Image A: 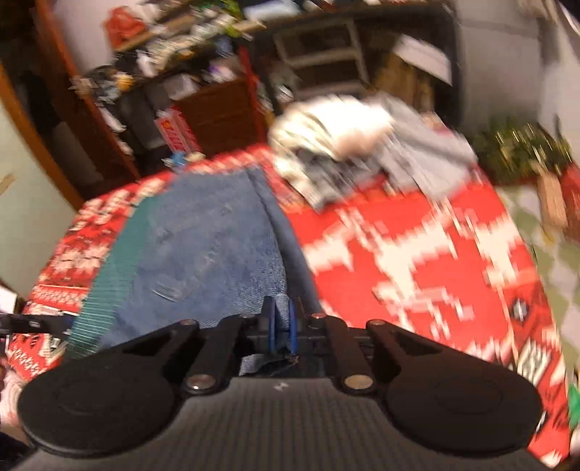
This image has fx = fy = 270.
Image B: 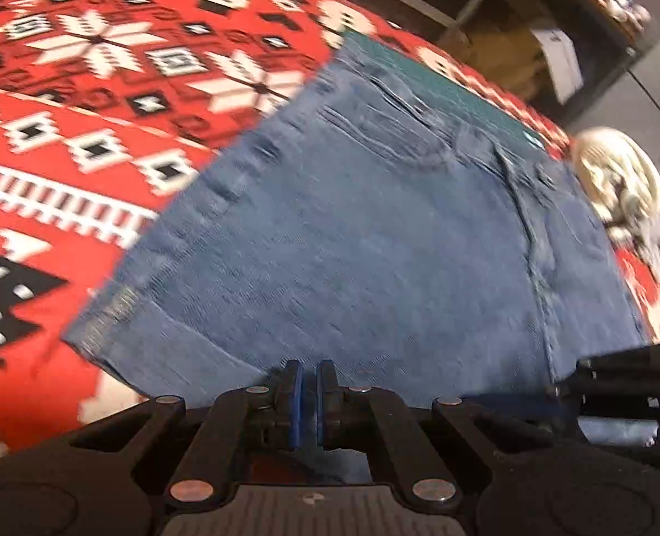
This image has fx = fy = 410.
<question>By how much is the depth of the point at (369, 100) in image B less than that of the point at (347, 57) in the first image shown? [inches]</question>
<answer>37.2 inches</answer>
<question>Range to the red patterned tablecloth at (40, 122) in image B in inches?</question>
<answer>approximately 7.1 inches</answer>
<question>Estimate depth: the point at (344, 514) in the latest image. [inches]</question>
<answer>approximately 2.2 inches</answer>
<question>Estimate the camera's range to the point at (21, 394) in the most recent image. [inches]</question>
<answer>approximately 4.9 inches</answer>
